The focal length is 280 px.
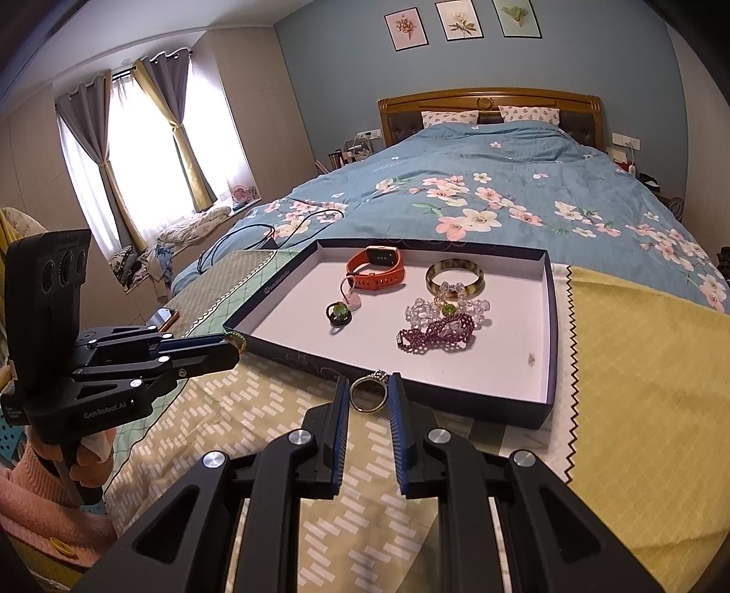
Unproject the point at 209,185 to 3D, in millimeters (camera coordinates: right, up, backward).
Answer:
(-1446, 1202, -2091)

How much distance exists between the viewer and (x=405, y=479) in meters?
0.069

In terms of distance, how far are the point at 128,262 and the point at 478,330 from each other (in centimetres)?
226.8

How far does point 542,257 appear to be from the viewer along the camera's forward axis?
249 mm

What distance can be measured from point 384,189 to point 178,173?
224.3 centimetres

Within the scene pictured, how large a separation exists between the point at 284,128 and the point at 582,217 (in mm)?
2715

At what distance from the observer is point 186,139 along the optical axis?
1.745 metres

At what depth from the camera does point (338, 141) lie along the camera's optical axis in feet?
7.906

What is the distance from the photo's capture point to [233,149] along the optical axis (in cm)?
201.1

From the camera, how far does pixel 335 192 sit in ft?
3.657

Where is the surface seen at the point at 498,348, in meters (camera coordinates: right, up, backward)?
(0.107, -0.026, -0.208)

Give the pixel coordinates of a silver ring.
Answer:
(368, 393)

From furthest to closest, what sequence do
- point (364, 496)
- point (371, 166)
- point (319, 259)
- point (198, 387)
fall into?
point (371, 166) → point (319, 259) → point (198, 387) → point (364, 496)

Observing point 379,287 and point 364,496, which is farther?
point 379,287

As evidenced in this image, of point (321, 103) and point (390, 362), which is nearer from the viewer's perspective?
point (390, 362)

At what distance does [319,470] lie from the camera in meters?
0.070

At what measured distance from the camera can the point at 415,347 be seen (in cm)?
23.0

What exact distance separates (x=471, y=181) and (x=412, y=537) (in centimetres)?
86.7
